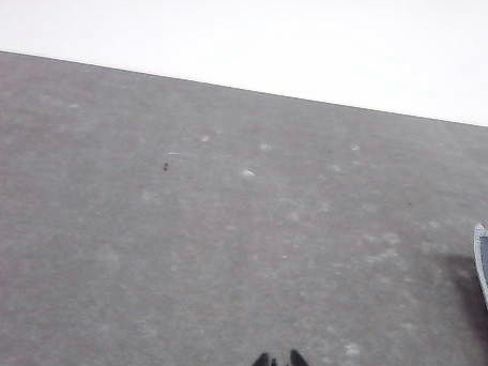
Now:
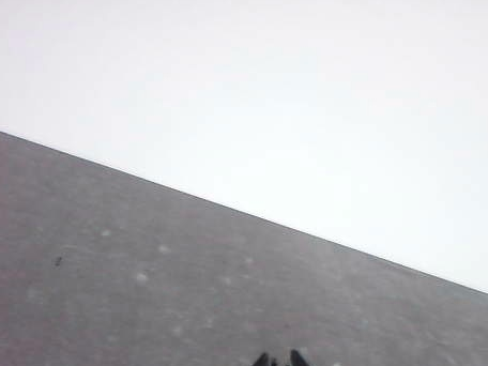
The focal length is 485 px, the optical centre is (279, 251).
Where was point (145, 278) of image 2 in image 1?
[251, 174]
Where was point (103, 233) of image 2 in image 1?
[202, 139]
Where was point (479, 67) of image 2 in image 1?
out of view
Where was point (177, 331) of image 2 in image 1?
[293, 216]
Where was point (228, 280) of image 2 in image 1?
[337, 167]
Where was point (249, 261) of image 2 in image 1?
[356, 148]
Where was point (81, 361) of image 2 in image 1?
[205, 248]
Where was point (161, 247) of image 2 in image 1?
[261, 145]
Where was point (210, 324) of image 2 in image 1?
[327, 208]
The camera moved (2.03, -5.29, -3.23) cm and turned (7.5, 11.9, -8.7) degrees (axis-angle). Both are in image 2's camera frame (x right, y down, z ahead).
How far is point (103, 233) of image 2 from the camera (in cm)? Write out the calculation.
In image 1: (202, 139)
Lens distortion: small
Without the rotation = (202, 139) rotated by (-7.5, -11.9, 8.7) degrees = (111, 182)
Shift in y = 182 - 233 = -51 px
Pixels from centre = 182 - 251 = -69 px
Depth = (focal length * move down - pixels from centre * move ahead) / shift = (485 * (-5.29) - (-69) * (-3.23)) / (-51) = (-2565.65 - 222.87) / (-51) = -2788.52 / (-51) = 54.7 cm
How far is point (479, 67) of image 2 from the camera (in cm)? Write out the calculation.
In image 1: out of view, so can't triangulate
Depth ~ 70.8 cm
